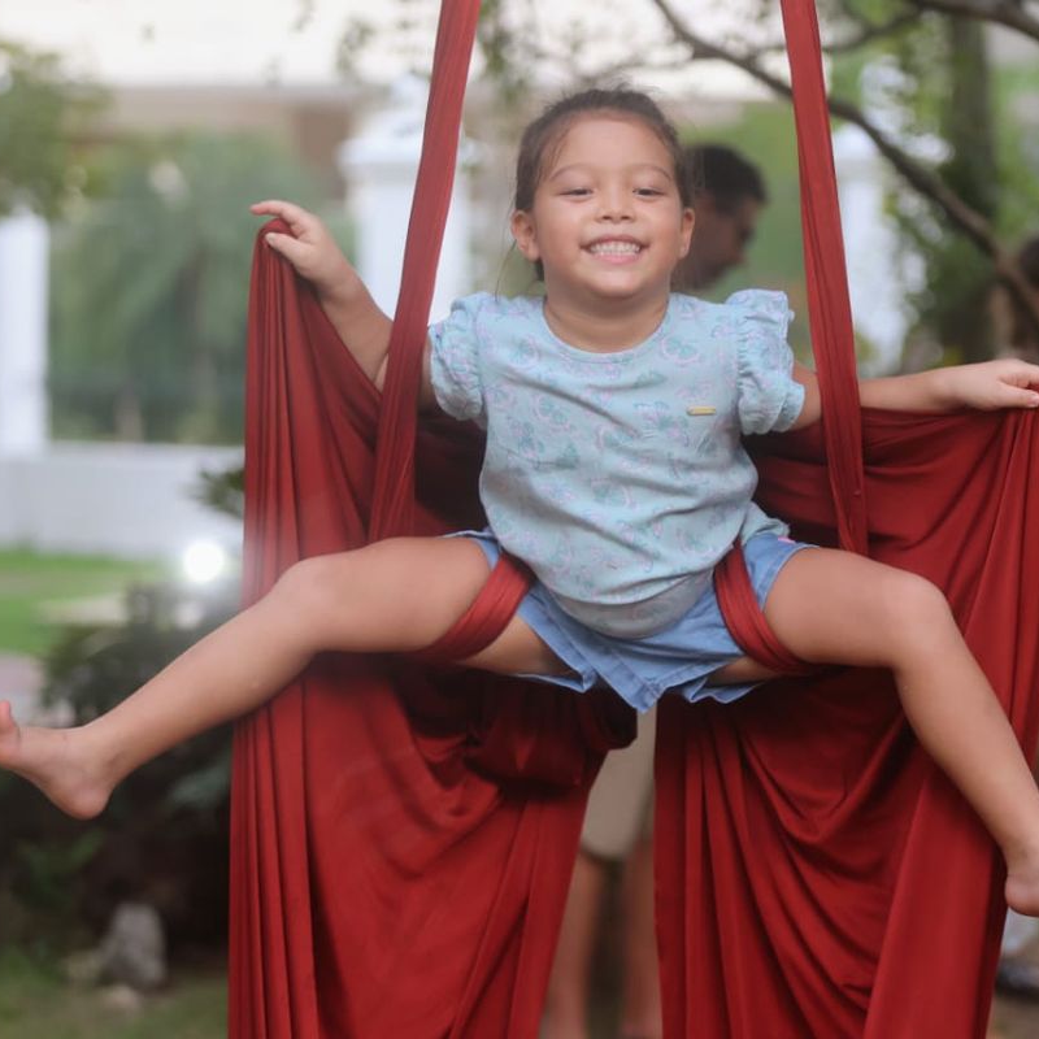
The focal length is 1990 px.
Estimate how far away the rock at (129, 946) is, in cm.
440.6
